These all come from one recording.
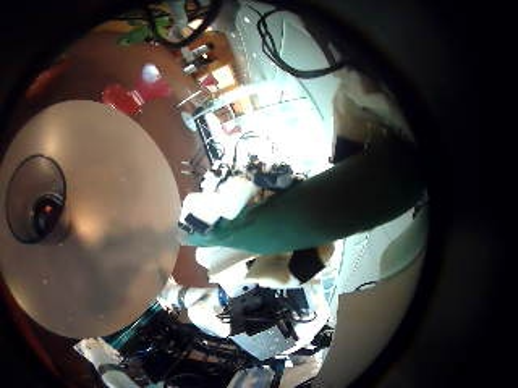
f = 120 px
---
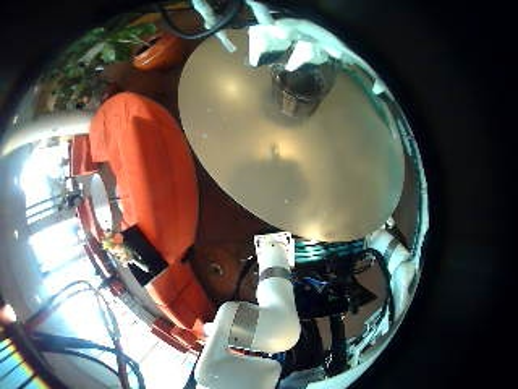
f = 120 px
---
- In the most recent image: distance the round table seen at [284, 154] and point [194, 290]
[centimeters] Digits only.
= 175
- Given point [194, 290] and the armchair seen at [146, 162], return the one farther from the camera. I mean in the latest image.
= point [194, 290]
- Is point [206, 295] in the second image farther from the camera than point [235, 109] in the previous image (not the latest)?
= No
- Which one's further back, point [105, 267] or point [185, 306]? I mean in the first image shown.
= point [185, 306]
